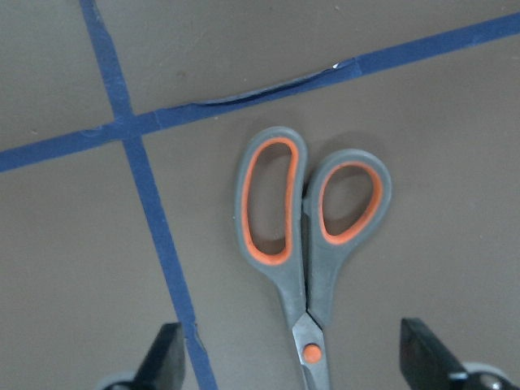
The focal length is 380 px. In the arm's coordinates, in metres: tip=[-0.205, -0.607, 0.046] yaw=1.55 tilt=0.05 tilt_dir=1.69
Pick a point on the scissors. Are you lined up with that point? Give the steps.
Scissors: at (305, 294)
Going straight down, the gripper lands at: (282, 300)
Offset right in the picture ~ 0.013 m
Offset up in the picture ~ 0.002 m
Picture right, in the arm's axes = (cos(yaw), sin(yaw)) = (cos(1.55), sin(1.55)) = (0.021, 1.000)
Picture up, in the arm's axes = (-sin(yaw), cos(yaw)) = (-1.000, 0.021)
Move = offset right * picture right + offset up * picture up = 0.013 * (0.021, 1.000) + 0.002 * (-1.000, 0.021) = (-0.002, 0.013) m
New position = tip + move = (-0.205, -0.607) + (-0.002, 0.013) = (-0.207, -0.594) m
Length of the move = sqrt((-0.002)**2 + 0.013**2) = 0.013 m
Lined up (within 0.02 m)? 0.013 < 0.02, so yes
